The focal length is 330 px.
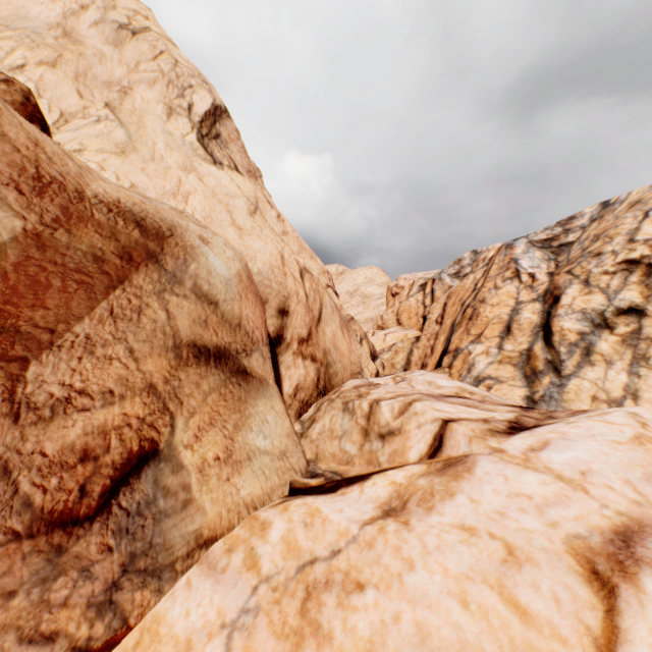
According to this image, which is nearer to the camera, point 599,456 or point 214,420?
point 599,456

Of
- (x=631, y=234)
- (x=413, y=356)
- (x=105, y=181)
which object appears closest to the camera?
(x=105, y=181)

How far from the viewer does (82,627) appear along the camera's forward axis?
9.93 ft

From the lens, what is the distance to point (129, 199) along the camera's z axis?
4.75 m

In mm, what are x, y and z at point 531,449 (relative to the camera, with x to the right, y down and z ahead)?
(2348, 1416, 3729)

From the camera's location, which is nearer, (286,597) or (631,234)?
(286,597)

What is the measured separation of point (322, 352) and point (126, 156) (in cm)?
712

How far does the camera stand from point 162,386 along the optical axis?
4.32 meters

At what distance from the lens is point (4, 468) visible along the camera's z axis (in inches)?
106

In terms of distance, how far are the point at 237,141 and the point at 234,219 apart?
460 centimetres

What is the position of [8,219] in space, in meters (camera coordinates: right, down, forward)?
(-3.08, -1.03, 3.17)

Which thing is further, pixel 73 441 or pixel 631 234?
pixel 631 234

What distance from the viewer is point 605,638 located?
2070 millimetres

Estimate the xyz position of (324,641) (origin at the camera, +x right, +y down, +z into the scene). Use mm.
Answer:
(-13, 2580, 2668)

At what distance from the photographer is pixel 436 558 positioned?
9.05 ft

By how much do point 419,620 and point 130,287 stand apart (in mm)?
4882

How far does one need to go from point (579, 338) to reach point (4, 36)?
21.2 m

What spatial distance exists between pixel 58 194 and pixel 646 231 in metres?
18.0

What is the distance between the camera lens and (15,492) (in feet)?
8.84

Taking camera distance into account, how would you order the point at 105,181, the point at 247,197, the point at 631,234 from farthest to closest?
the point at 631,234 → the point at 247,197 → the point at 105,181

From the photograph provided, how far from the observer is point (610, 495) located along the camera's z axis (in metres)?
2.90

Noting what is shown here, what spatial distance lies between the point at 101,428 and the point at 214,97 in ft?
40.2

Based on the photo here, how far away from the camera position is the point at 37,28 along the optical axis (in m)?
9.64
